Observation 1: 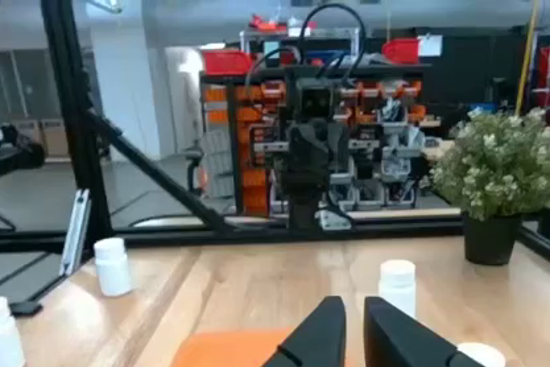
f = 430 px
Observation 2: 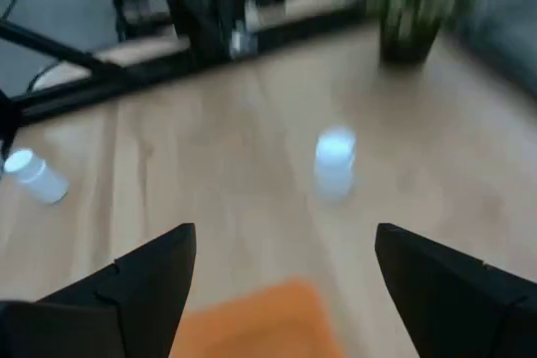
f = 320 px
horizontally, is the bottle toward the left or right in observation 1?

right

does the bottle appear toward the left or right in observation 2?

left

